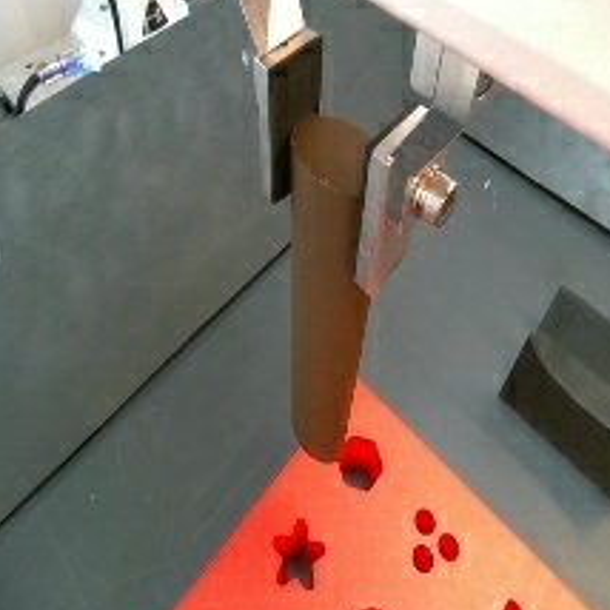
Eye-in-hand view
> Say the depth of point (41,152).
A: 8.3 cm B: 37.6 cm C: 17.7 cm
B: 37.6 cm
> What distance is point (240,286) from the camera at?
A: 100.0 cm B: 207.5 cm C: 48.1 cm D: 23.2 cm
C: 48.1 cm
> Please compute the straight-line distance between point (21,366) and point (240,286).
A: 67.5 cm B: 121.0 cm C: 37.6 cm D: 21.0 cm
D: 21.0 cm
